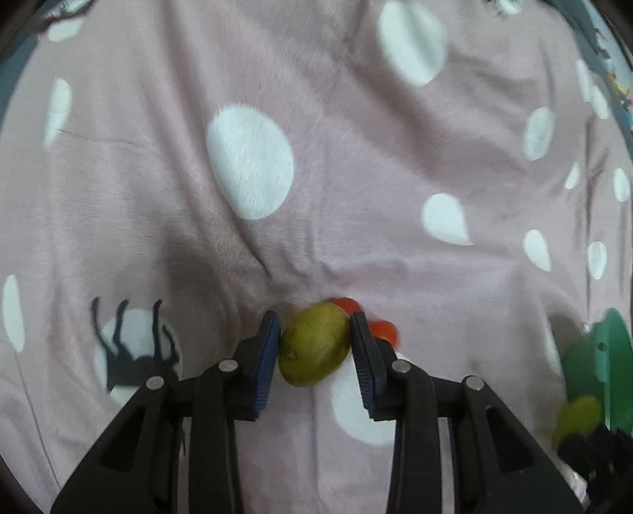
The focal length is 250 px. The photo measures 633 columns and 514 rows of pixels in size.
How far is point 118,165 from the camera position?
0.110 m

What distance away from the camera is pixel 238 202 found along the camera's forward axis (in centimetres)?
14.4

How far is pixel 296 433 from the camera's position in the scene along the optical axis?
0.127 meters

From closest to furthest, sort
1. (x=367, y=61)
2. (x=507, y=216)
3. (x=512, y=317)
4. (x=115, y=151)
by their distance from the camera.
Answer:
(x=115, y=151), (x=367, y=61), (x=512, y=317), (x=507, y=216)

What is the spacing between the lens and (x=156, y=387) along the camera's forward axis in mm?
61

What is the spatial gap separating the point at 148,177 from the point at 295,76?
0.122 metres

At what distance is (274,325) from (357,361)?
39 mm

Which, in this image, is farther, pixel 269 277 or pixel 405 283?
pixel 405 283

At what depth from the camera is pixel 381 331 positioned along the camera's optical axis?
0.153 metres

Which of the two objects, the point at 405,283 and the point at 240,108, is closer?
the point at 240,108

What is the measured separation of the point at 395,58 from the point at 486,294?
8.41 inches

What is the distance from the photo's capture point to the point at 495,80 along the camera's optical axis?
139 mm

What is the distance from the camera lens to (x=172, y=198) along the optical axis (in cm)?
12.6

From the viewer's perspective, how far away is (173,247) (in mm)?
131

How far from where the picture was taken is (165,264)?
13.2cm

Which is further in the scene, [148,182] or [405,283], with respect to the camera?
[405,283]

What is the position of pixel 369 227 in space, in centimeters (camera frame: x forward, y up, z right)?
(18.5, 2.2, 4.0)

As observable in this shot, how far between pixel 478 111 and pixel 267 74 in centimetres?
18.4

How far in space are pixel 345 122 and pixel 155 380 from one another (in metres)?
0.200

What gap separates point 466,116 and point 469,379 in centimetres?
21.0

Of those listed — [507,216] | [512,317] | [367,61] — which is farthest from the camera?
[507,216]

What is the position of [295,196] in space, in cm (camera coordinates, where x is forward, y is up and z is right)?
(16.1, 4.0, -1.4)

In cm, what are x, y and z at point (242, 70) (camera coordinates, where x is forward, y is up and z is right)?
(12.6, 12.4, -4.9)
